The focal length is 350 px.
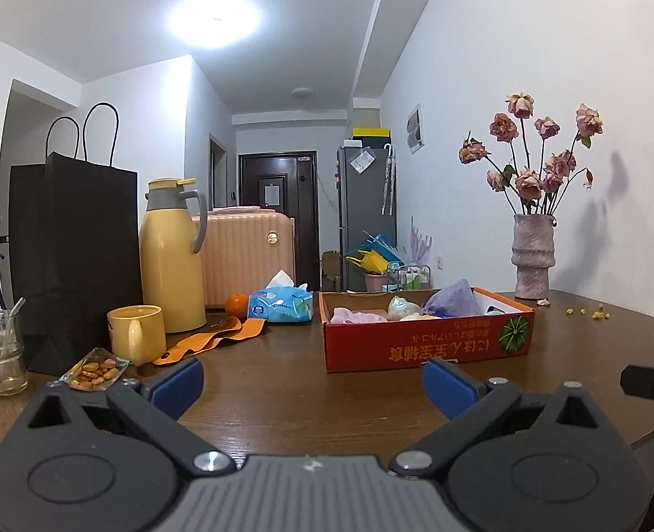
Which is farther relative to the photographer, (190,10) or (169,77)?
(169,77)

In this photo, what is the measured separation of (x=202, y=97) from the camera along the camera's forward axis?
125.40 inches

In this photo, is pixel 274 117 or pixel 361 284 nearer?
pixel 361 284

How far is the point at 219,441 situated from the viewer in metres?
0.284

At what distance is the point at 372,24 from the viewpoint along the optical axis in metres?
2.231

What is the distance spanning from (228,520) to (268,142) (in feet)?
17.516

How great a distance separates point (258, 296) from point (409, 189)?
247.0cm

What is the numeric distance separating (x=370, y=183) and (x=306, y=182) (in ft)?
6.225

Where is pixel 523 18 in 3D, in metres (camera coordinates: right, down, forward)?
(0.773, -0.964, 0.914)

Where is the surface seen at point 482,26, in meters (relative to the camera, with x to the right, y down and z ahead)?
(0.761, -1.158, 1.243)

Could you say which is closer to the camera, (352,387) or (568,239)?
(352,387)

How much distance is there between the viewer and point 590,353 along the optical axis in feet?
1.414

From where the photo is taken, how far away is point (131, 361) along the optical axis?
41.3 cm

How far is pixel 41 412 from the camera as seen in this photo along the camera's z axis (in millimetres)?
62

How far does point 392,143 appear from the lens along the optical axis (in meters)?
3.375

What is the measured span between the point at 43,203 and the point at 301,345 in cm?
46.7

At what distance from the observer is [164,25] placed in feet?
6.945

